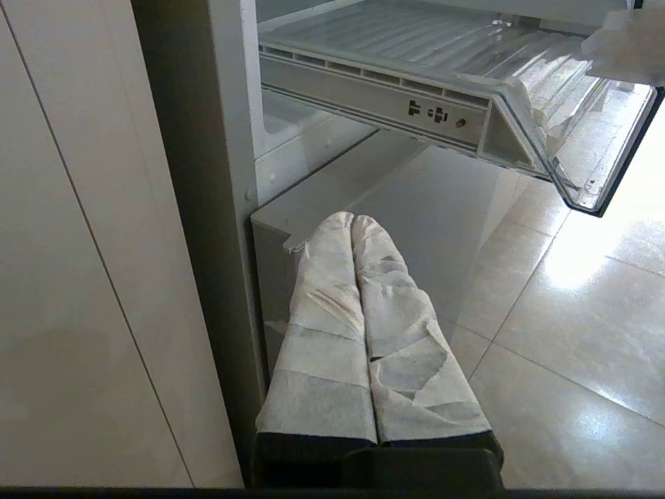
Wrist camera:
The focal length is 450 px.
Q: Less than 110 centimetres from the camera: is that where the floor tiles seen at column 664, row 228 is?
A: nope
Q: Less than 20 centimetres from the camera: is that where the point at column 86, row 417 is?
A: nope
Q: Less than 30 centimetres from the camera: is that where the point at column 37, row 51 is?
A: yep
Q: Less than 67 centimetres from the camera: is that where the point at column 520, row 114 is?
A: yep
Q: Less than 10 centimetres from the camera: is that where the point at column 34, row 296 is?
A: nope
